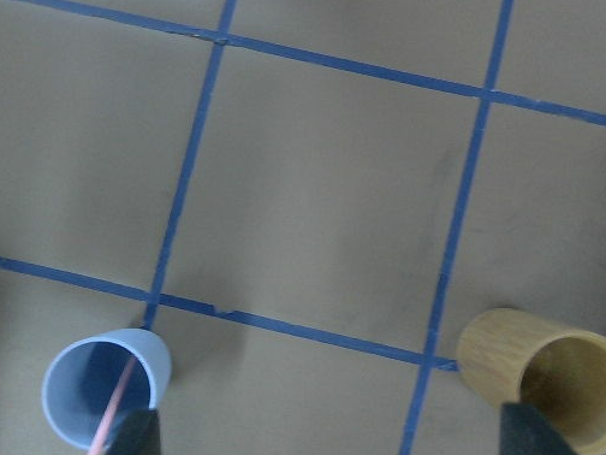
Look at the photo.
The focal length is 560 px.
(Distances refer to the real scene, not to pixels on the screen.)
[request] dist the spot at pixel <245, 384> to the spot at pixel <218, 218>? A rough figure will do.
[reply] 15 centimeters
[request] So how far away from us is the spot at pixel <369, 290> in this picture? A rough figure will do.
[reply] 49 centimeters
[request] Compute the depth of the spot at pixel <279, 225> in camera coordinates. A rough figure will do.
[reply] 49 centimeters
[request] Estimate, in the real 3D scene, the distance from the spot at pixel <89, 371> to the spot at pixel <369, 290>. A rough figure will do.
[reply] 24 centimeters
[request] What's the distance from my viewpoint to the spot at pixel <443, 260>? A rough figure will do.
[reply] 49 centimeters
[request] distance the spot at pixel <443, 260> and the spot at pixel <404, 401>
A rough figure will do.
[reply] 13 centimeters
